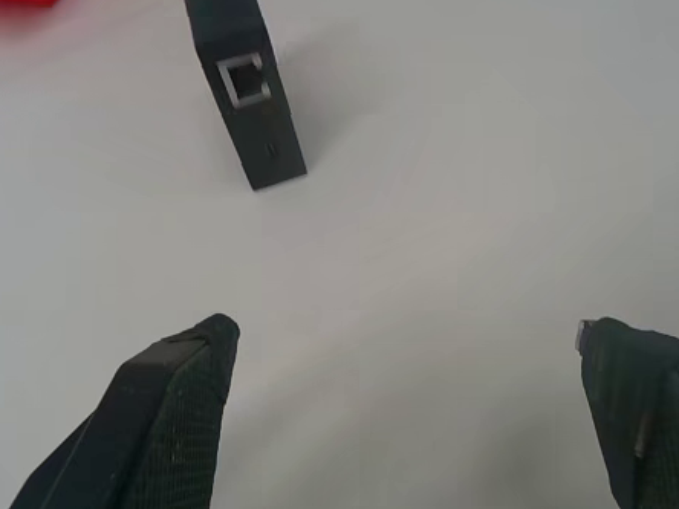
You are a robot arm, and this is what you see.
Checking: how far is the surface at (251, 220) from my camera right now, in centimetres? 18.9 cm.
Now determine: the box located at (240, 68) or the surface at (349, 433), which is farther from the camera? The box located at (240, 68).
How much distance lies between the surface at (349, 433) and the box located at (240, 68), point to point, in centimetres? 10.7 cm.
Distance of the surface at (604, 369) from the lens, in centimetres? 8.7 cm.
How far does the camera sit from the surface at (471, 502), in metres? 0.105 m.
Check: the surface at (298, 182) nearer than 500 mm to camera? Yes.
